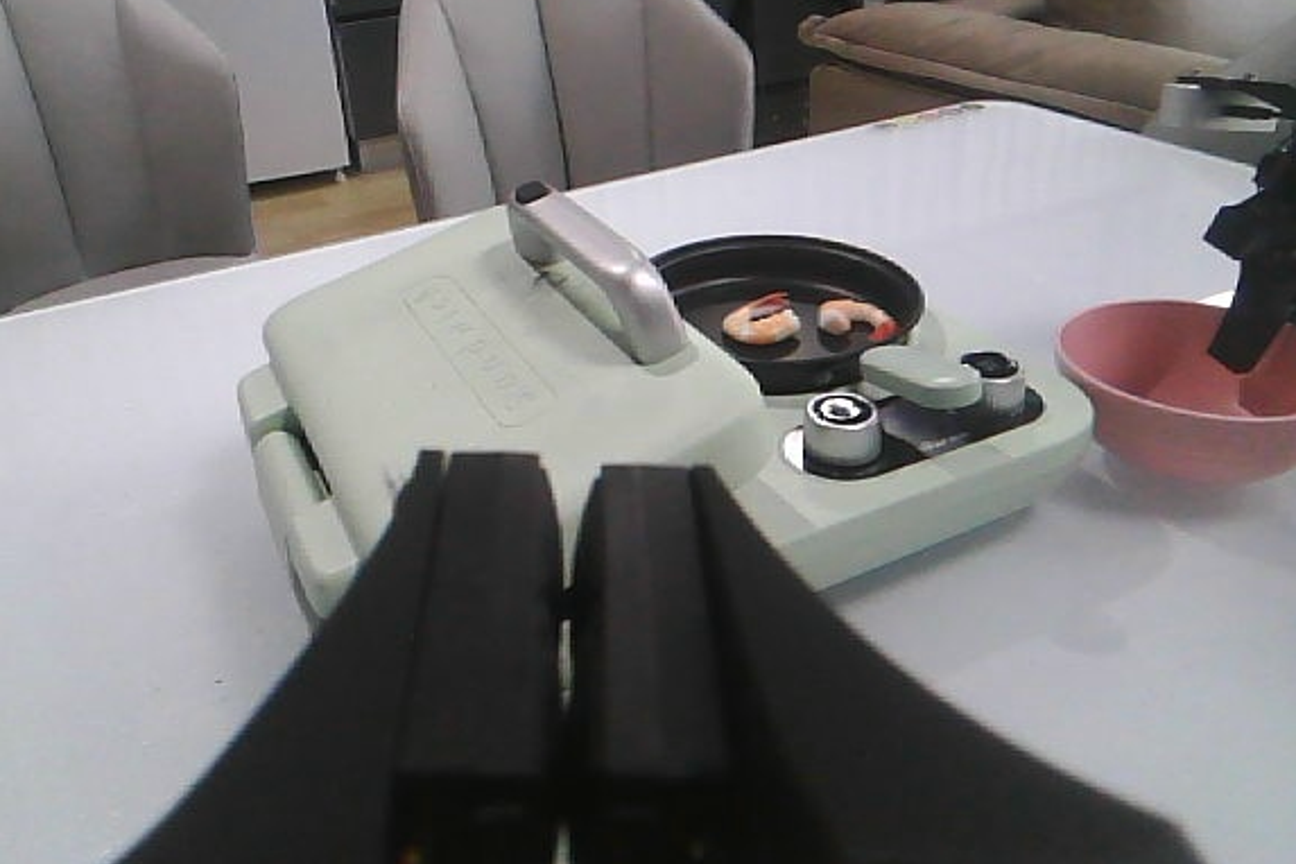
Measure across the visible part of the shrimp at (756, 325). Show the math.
Actual span ≈ 3.7 cm
Edge pixels: (731, 337), (791, 310)
Span in pixels = √((791 - 731)² + (337 - 310)²) = 66 px
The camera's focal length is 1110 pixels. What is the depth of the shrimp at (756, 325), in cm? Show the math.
Distance from the camera = focal length × actual span / span in pixels = 1110 × 3.7 / 66 = 62.2 cm
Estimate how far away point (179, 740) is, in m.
0.45
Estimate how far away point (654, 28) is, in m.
1.48
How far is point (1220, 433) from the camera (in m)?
0.50
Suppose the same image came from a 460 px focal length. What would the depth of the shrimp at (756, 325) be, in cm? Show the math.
Distance from the camera = focal length × actual span / span in pixels = 460 × 3.7 / 66 = 25.8 cm
